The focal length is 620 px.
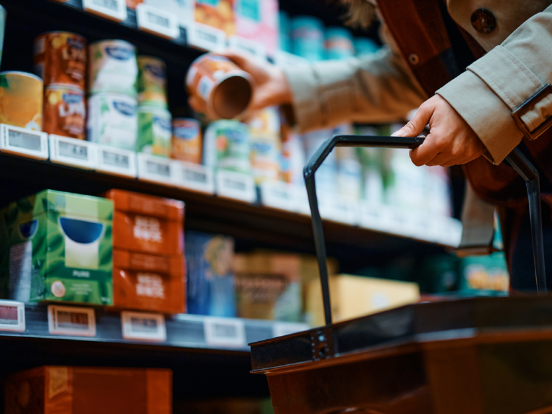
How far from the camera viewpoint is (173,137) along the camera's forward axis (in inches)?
65.0

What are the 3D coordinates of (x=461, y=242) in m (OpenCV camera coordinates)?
(0.45, 0.09, 1.48)

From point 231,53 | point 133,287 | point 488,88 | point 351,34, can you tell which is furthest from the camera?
point 351,34

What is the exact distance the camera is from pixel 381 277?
2451mm

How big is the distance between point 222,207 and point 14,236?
1.85 feet

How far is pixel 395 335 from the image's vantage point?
2.14ft

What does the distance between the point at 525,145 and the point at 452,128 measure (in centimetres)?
32

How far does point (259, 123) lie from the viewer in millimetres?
1844

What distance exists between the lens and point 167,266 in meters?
1.48

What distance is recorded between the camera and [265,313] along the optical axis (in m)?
1.83

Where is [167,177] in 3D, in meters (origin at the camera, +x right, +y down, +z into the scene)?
(-0.27, -0.07, 1.55)

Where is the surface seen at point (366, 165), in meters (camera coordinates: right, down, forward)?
(0.32, -0.15, 2.16)

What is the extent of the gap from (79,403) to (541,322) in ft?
3.13

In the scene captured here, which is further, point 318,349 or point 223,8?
point 223,8

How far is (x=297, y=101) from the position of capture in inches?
65.8

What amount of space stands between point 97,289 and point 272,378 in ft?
1.86

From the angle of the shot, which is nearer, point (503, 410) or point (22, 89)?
point (503, 410)

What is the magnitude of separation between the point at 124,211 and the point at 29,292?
0.88ft

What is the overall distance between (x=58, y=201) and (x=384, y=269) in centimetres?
147

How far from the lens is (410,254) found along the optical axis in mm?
2424

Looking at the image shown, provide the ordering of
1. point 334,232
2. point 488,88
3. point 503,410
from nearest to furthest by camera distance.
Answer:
point 503,410
point 488,88
point 334,232

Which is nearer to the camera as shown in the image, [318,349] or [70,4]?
[318,349]

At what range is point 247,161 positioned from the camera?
1.75 metres
